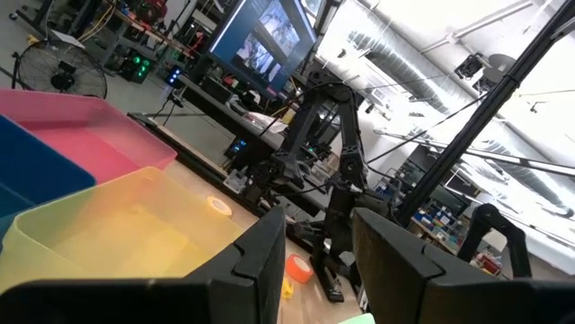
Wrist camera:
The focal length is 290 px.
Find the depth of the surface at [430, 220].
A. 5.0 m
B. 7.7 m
A. 5.0 m
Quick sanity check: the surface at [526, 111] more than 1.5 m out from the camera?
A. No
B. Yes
B. Yes
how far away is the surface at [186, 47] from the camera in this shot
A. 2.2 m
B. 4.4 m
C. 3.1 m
B. 4.4 m
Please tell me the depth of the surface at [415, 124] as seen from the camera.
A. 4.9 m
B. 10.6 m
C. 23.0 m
A. 4.9 m
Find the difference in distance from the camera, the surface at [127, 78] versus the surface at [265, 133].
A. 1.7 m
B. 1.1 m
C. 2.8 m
C. 2.8 m
